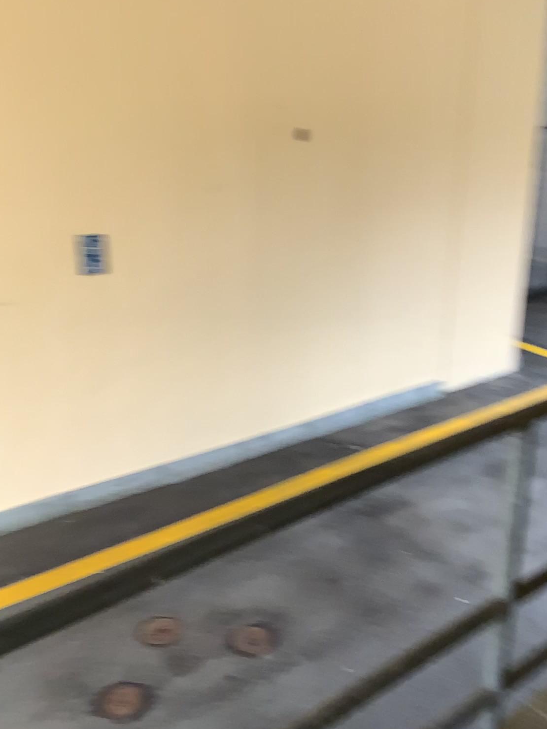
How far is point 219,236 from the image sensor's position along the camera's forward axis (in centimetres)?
483

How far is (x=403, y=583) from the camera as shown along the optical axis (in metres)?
4.10

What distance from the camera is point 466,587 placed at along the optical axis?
159 inches

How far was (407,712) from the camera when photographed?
122 inches

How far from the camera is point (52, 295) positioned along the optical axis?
173 inches

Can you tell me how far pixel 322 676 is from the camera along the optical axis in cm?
342

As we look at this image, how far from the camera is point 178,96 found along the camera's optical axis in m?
4.46

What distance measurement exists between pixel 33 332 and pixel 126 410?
76cm

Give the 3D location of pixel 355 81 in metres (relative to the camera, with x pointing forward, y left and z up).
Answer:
(4.96, -0.52, 1.81)

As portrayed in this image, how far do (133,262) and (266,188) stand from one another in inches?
38.0

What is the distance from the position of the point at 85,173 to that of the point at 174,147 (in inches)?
21.6

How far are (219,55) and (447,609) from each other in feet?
10.8

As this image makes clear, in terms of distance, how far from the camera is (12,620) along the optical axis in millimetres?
954

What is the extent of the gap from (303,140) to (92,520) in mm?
2668

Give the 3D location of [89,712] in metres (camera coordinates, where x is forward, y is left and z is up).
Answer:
(3.29, 0.77, -1.45)

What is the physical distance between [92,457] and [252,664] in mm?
1800

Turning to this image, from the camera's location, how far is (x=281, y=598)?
3.98m

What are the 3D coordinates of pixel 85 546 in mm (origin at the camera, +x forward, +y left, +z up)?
(4506, 1069, -1040)
